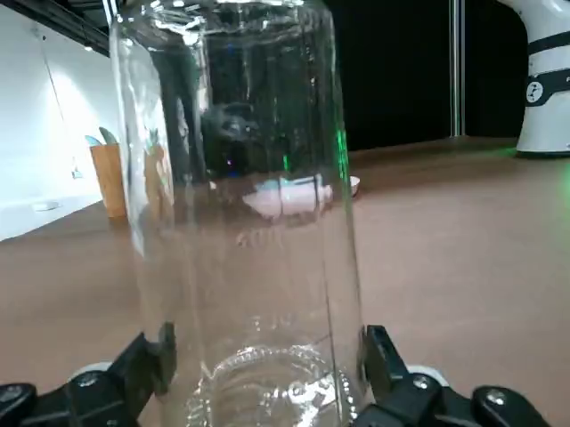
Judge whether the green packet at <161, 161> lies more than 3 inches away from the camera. no green packet in view
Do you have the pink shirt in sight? nope
